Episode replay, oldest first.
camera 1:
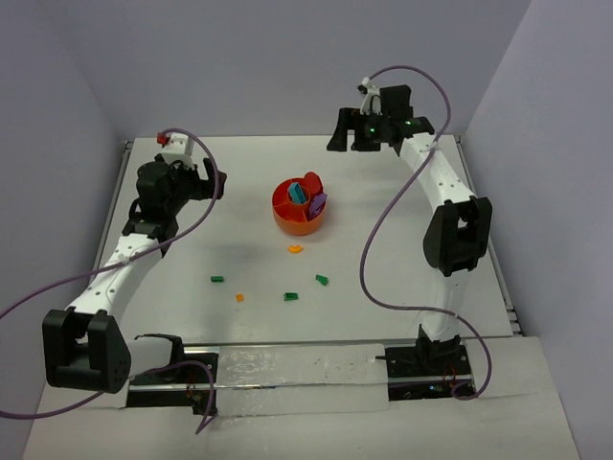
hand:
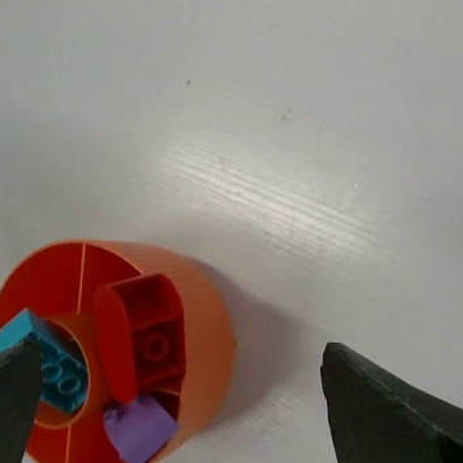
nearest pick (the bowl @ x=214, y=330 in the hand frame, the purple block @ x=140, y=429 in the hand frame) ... The purple block.
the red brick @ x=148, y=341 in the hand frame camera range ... 26 cm.
